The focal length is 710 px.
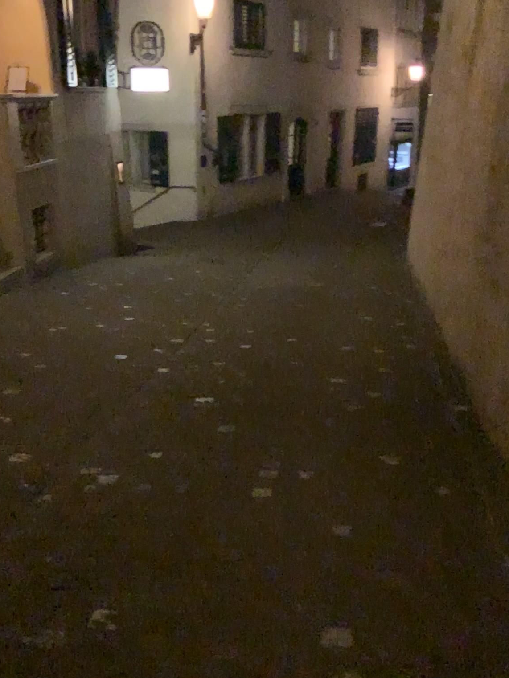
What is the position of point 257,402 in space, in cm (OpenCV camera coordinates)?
(2, 39, 442)

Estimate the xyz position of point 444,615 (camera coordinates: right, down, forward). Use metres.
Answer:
(0.59, 0.87, 2.24)

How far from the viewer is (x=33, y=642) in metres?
2.09

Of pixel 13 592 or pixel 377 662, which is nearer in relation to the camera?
pixel 377 662

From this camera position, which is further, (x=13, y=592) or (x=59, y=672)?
(x=13, y=592)

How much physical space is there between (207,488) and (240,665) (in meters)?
1.21

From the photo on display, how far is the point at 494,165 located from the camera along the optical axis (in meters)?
3.88

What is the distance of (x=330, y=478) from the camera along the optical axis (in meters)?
3.28

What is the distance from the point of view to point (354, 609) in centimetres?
227

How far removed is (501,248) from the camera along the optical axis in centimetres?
349

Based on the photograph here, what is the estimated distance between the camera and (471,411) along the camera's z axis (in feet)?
13.4

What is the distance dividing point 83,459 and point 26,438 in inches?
17.2

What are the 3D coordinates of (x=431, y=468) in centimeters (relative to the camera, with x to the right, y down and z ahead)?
(84, 62, 339)

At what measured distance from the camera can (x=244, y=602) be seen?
7.56 feet

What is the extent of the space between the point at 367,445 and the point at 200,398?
48.5 inches

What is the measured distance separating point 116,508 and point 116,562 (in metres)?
0.44

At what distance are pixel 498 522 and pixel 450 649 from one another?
0.87 metres

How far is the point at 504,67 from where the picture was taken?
388 cm

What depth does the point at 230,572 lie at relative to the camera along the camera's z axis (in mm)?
2483

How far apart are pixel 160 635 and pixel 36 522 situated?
97cm
